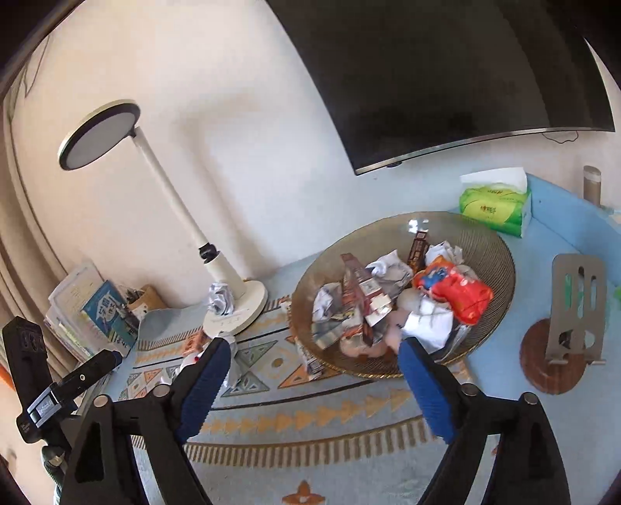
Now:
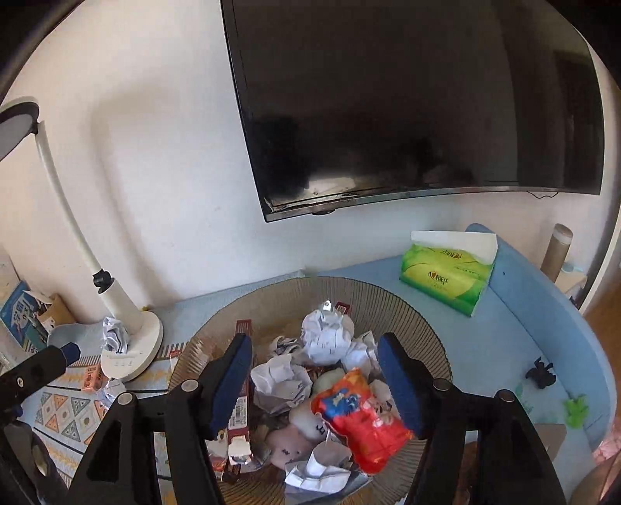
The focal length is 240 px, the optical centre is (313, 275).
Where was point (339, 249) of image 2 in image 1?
[409, 205]
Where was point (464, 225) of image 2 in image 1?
hidden
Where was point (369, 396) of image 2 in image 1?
[453, 267]
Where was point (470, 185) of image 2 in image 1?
[493, 133]
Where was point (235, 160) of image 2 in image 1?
[318, 143]
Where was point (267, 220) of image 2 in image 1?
[356, 174]
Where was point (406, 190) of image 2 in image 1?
[447, 142]
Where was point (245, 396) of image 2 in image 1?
[363, 281]
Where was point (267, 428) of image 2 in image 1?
hidden
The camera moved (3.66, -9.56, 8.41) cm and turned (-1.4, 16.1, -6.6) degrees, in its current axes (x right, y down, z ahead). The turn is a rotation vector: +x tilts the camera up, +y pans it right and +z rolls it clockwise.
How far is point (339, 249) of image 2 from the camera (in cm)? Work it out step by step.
In image 1: (409, 205)
Lens distortion: too large to triangulate
Depth by eye ≈ 40.1 cm
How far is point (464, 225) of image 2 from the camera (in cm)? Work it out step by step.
In image 1: hidden, so can't triangulate
Depth by eye ≈ 40.3 cm
